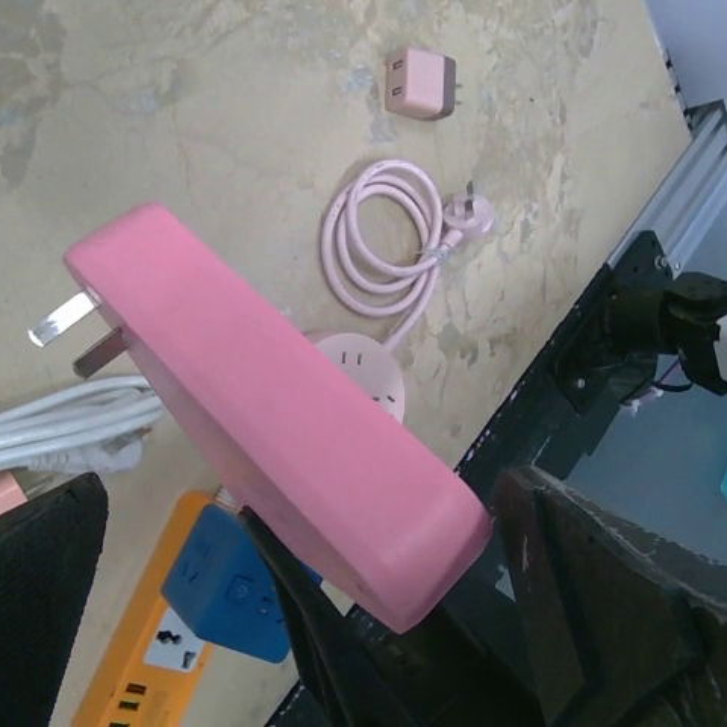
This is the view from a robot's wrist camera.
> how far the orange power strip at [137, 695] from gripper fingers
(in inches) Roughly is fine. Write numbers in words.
Twelve inches.
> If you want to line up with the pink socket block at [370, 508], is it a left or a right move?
Right.
